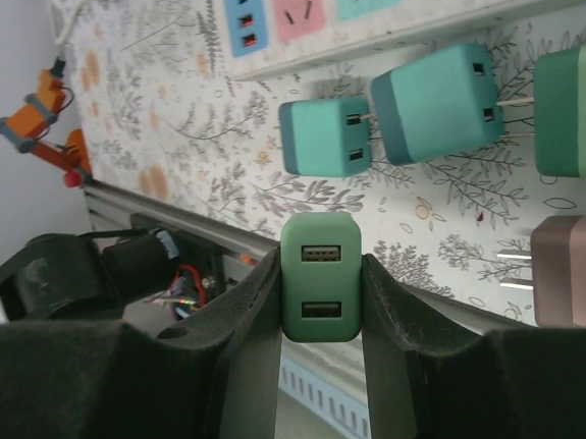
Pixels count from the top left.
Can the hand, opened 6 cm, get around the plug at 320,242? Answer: yes
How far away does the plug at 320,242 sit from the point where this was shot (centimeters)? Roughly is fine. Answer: It's roughly 13 cm from the lens.
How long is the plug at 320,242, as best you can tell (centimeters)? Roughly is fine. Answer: It's 4 cm long.
